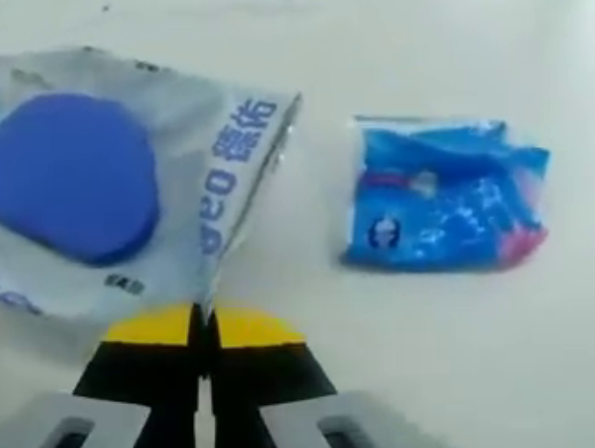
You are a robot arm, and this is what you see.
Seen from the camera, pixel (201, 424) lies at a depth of 0.16 m.
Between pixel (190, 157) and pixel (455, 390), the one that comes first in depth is pixel (190, 157).
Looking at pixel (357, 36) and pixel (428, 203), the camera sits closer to pixel (428, 203).
